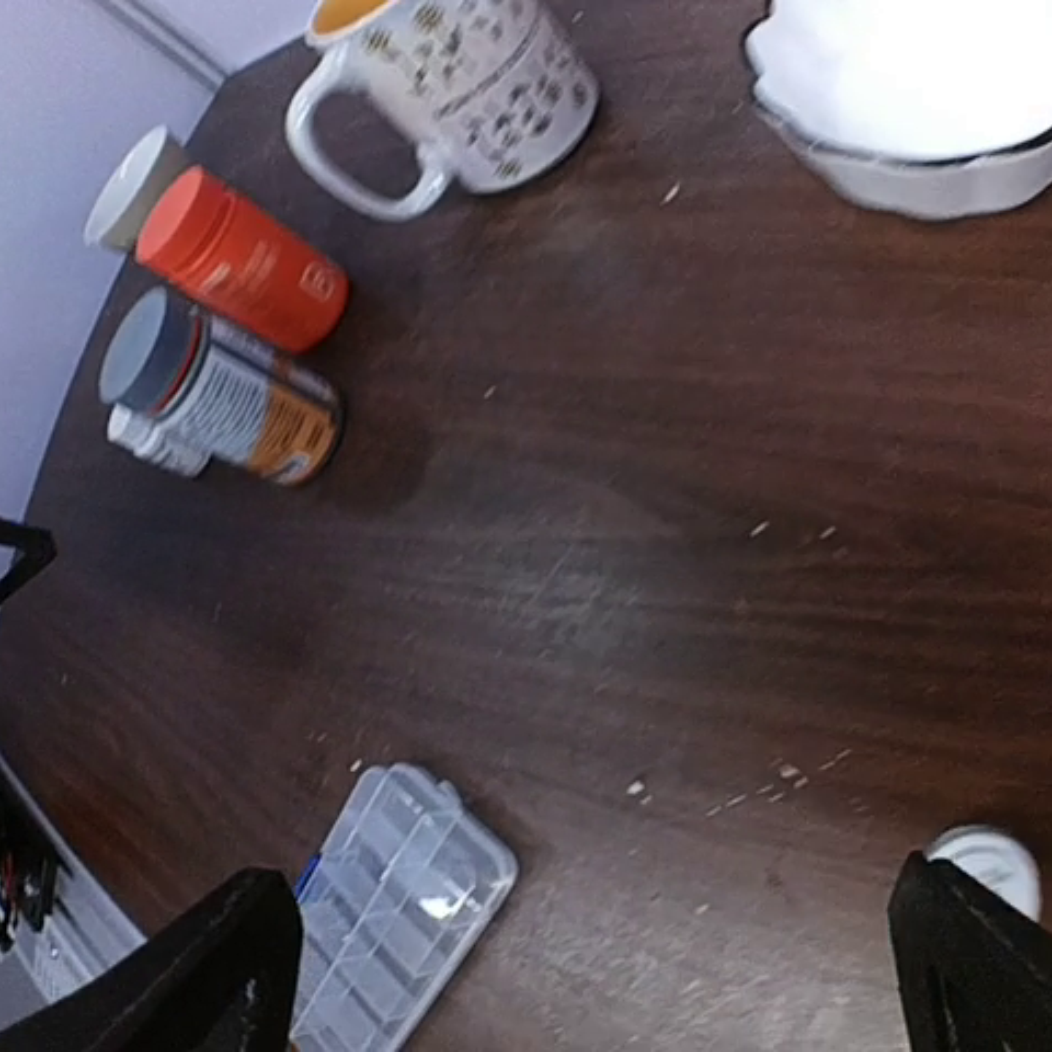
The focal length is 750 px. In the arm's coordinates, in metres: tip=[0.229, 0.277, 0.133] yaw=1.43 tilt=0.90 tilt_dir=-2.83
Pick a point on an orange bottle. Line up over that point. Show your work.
Orange bottle: at (209, 239)
Where the gripper would land: (805, 844)
Gap right in the picture ≈ -0.209 m
Gap up in the picture ≈ 0.247 m
Picture right, in the arm's axes = (cos(yaw), sin(yaw)) = (cos(1.43), sin(1.43)) = (0.140, 0.990)
Picture up, in the arm's axes = (-sin(yaw), cos(yaw)) = (-0.990, 0.140)
Move = gap right × picture right + gap up × picture up = -0.209 × (0.140, 0.990) + 0.247 × (-0.990, 0.140) = (-0.274, -0.172) m
Target = tip + move = (0.229, 0.277) + (-0.274, -0.172) = (-0.045, 0.105) m
Length of the move = √((-0.274)² + (-0.172)²) = 0.324 m
Already lined up (within 0.02 m)? 0.324 ≥ 0.02, so no
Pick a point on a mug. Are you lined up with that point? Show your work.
Mug: at (481, 82)
Where the gripper would land: (805, 844)
Gap right in the picture ≈ -0.075 m
Gap up in the picture ≈ 0.285 m
Picture right, in the arm's axes = (cos(yaw), sin(yaw)) = (cos(1.43), sin(1.43)) = (0.140, 0.990)
Picture up, in the arm's axes = (-sin(yaw), cos(yaw)) = (-0.990, 0.140)
Move = gap right × picture right + gap up × picture up = -0.075 × (0.140, 0.990) + 0.285 × (-0.990, 0.140) = (-0.293, -0.034) m
Target = tip + move = (0.229, 0.277) + (-0.293, -0.034) = (-0.064, 0.243) m
Length of the move = √((-0.293)² + (-0.034)²) = 0.295 m
Lined up (within 0.02 m)? 0.295 ≥ 0.02, so no
